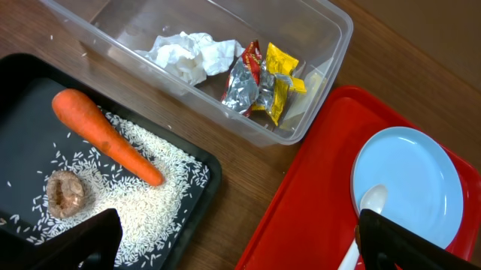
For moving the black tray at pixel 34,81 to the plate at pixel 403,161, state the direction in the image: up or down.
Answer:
Down.
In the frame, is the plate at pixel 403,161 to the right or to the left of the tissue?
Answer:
Right.
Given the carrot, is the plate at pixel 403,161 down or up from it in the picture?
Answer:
Down.
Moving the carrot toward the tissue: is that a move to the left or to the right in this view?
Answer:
Right.
